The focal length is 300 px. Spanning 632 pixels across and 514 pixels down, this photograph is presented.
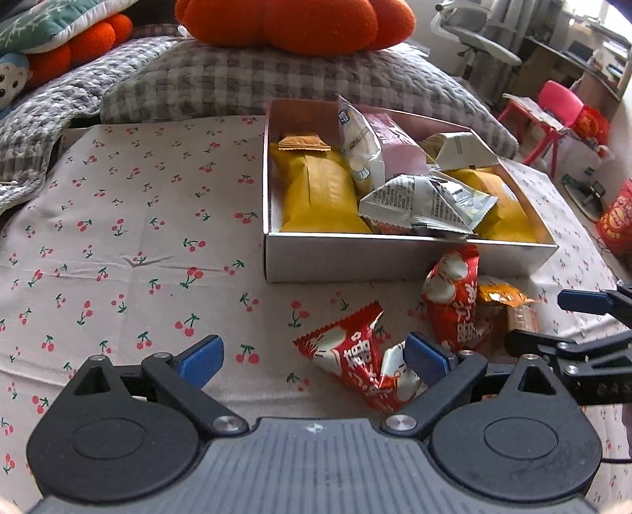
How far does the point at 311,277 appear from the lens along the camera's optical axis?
7.51 inches

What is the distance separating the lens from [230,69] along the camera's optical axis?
288mm

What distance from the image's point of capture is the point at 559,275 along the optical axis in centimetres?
24.2

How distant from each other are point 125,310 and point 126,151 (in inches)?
8.07

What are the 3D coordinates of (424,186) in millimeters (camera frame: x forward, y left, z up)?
(181, -74, 54)

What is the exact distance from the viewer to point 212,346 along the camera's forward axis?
0.123 m

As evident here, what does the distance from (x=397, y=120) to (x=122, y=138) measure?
1.073 feet

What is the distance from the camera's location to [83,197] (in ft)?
0.725

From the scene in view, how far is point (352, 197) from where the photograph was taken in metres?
0.196

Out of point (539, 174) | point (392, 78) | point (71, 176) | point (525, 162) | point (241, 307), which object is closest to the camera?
point (241, 307)

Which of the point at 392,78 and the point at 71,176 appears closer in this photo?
the point at 71,176

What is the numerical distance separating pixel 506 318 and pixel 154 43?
75.1 cm

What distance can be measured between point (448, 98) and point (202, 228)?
0.376 meters

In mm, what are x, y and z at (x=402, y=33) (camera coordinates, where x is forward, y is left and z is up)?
(297, -124, 327)

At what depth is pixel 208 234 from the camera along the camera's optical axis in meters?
0.212

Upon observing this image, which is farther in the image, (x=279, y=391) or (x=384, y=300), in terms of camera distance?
(x=384, y=300)

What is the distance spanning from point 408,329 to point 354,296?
0.043 m

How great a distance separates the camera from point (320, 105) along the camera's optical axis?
10.92 inches

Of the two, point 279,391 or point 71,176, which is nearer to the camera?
point 279,391

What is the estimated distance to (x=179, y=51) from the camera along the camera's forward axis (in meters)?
0.299

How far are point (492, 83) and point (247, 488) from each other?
92.31 inches

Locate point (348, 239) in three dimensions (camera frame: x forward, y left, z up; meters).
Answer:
(0.162, -0.019, 0.016)

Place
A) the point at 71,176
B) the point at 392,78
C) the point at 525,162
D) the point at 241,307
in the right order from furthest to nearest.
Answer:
the point at 525,162 > the point at 392,78 > the point at 71,176 > the point at 241,307
